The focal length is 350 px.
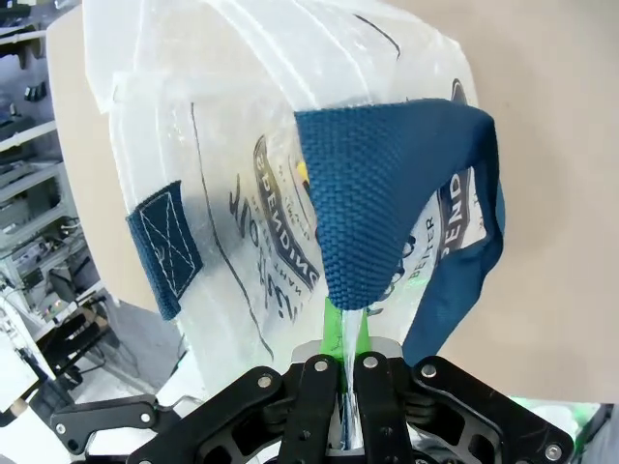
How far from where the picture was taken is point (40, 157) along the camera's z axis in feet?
6.833

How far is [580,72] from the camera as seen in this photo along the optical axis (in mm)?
229

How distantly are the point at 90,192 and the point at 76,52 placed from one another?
26.1cm

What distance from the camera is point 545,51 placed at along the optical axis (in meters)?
0.236

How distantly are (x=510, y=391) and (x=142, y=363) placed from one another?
297.3 centimetres

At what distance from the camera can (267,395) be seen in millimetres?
90

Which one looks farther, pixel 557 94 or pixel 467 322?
pixel 467 322

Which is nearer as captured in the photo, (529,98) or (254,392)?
(254,392)

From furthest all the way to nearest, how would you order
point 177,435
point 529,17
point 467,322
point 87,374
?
1. point 87,374
2. point 467,322
3. point 529,17
4. point 177,435

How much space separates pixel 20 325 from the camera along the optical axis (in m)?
1.802

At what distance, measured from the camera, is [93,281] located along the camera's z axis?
237.5 centimetres

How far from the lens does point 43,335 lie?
2.071 m

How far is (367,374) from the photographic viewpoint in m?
0.095

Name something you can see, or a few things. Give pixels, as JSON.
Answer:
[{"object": "blue strap", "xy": [387, 193]}]

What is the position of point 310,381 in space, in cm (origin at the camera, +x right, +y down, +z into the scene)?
(0.0, 4.0, 9.4)

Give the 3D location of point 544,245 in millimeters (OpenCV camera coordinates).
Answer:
(252, 6, 319)

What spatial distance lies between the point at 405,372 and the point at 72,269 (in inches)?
114.64

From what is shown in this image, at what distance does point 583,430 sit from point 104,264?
3.791ft
